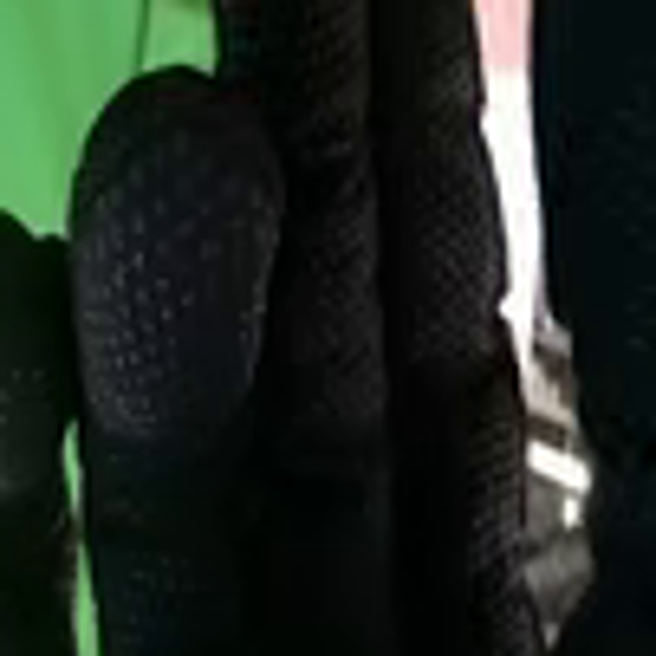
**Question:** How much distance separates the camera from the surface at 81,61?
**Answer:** 112.3 cm

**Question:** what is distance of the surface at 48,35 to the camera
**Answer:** 108.2 cm

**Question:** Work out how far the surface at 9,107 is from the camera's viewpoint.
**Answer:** 105.6 cm

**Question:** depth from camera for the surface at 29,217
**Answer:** 108.8 cm

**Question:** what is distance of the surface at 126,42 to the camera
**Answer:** 117.0 cm

